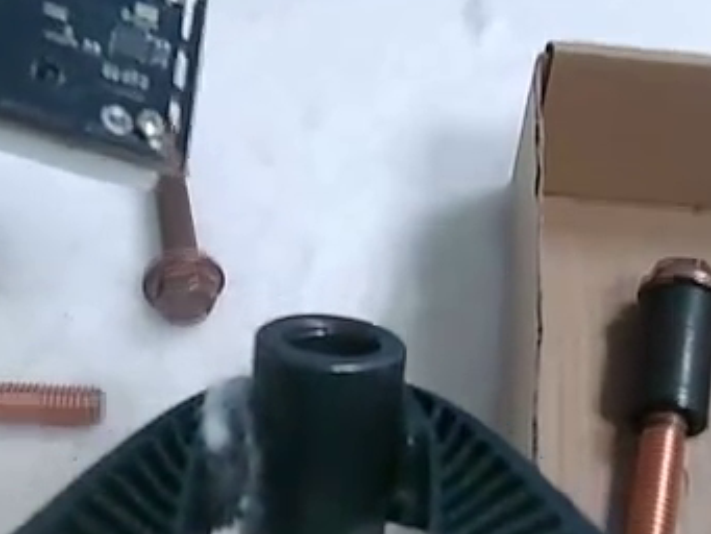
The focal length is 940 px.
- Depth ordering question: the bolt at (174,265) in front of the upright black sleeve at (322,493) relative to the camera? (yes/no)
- no
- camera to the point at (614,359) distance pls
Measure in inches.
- approximately 9.1 in
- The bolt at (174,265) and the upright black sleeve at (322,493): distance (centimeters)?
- approximately 13.0 cm
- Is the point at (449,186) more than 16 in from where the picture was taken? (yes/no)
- no
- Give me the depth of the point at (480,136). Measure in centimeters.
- approximately 29.9 cm
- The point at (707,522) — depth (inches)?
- approximately 8.1 in
